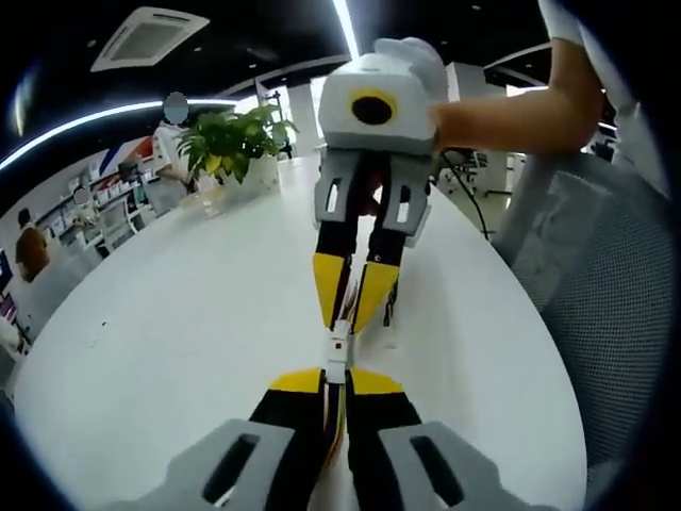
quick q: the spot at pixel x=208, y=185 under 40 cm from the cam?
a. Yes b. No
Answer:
b.
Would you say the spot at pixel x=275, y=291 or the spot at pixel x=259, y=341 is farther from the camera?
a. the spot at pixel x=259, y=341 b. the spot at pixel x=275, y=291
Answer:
b.
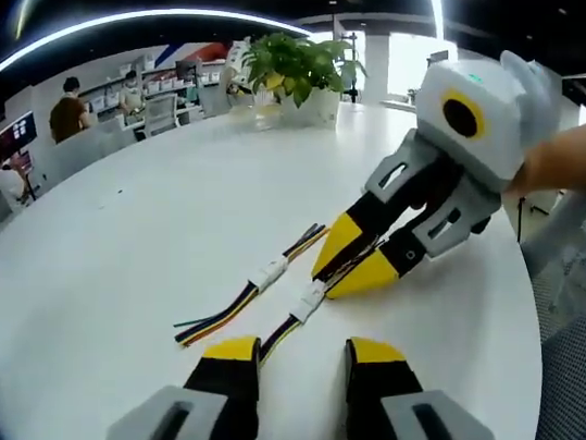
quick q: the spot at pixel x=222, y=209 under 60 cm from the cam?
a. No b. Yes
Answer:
b.
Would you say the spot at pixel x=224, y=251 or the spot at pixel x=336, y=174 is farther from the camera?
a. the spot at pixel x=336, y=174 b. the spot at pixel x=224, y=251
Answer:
a.
